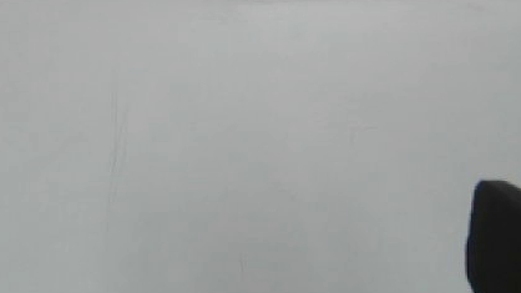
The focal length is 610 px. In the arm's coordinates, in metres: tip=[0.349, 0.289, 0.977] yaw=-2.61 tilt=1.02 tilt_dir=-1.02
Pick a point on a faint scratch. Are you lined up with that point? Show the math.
Faint scratch: at (116, 151)
Going straight down, the gripper lands: below the picture
Offset right in the picture ~ -0.079 m
Offset up in the picture ~ 0.189 m
Picture right, in the arm's axes = (cos(yaw), sin(yaw)) = (cos(-2.61), sin(-2.61)) = (-0.862, -0.507)
Picture up, in the arm's axes = (-sin(yaw), cos(yaw)) = (0.507, -0.862)
Move = offset right * picture right + offset up * picture up = -0.079 * (-0.862, -0.507) + 0.189 * (0.507, -0.862) = (0.164, -0.123) m
Target = tip + move = (0.349, 0.289) + (0.164, -0.123) = (0.513, 0.166) m
Length of the move = sqrt(0.164**2 + (-0.123)**2) = 0.205 m
Lined up (within 0.02 m)? 0.205 >= 0.02, so no
